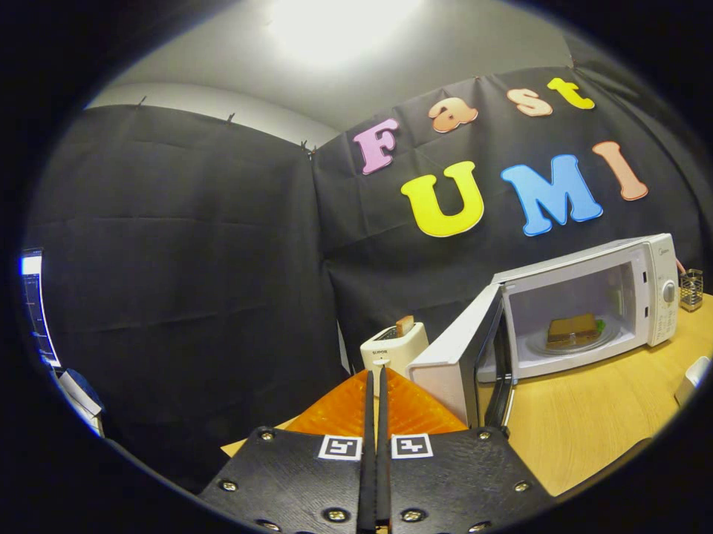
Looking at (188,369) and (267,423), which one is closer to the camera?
(188,369)

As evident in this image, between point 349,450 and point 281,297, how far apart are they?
86.9 cm

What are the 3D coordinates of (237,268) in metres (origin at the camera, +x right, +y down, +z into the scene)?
(-0.416, 0.004, 0.777)

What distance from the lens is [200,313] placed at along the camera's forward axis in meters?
0.64

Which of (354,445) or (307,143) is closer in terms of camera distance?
(354,445)

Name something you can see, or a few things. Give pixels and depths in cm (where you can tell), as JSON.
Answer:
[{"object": "white microwave", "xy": [587, 304], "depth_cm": 35.6}, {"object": "orange mat", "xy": [408, 411], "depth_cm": 9.1}, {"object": "wooden table", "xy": [587, 430]}]

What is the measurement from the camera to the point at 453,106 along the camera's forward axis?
767 millimetres

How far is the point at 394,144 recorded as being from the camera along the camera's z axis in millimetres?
949

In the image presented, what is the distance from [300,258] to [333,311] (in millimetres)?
300

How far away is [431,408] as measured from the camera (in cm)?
9.1

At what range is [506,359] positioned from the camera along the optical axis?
33.0 cm

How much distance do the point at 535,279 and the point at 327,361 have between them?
2.833ft

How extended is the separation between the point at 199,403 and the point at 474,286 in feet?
3.31

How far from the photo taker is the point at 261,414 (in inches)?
25.57

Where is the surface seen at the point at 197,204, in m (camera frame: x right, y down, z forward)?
(-0.567, -0.257, 0.698)

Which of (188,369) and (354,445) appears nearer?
(354,445)

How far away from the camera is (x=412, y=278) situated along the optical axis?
88.7cm

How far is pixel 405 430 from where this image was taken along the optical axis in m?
0.08
